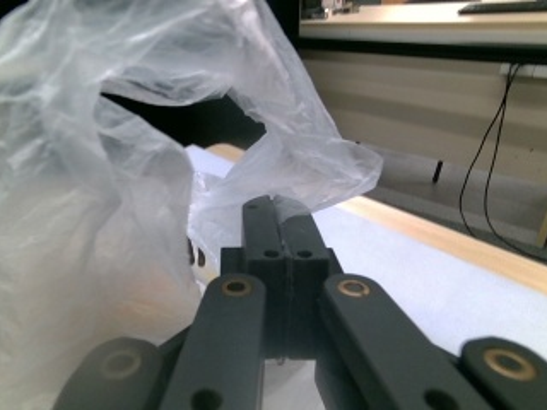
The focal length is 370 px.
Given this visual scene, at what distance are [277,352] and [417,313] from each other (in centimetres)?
29.3

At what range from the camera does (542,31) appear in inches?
43.98

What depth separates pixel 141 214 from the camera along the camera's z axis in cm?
12.8

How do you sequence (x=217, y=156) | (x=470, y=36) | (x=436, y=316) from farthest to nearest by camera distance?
(x=470, y=36)
(x=217, y=156)
(x=436, y=316)

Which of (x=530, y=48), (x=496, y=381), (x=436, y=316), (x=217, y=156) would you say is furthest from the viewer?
(x=530, y=48)

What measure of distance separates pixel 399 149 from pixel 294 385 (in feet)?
4.750

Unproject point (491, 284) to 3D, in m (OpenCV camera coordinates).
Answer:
(0.202, 0.074, 0.366)

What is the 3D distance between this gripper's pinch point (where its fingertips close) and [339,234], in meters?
0.339

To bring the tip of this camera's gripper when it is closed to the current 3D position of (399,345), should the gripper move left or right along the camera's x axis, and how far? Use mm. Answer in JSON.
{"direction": "right", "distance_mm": 21}

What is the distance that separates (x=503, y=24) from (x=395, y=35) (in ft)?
1.071

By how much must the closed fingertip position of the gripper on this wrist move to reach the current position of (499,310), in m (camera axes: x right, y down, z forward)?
(0.197, 0.085, 0.227)

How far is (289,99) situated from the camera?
131 mm

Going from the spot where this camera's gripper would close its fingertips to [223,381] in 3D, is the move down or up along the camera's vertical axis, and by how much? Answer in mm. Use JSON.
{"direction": "down", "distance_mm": 17}

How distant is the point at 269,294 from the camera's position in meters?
0.082

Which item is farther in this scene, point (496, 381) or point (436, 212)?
point (436, 212)

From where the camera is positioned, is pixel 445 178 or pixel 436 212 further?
pixel 445 178

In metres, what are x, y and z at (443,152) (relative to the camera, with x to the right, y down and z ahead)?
(0.642, -0.199, 1.475)

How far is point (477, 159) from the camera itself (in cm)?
141.1

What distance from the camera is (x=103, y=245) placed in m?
0.119

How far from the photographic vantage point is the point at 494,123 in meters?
1.309

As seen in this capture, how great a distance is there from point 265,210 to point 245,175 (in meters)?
0.031

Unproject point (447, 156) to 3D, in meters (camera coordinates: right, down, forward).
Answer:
(0.653, -0.185, 1.473)

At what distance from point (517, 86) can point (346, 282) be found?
142.2cm

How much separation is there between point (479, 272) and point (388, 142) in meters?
1.307

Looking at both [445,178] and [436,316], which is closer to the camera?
[436,316]

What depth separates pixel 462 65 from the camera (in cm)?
129.9

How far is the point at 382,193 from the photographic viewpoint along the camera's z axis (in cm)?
185.5
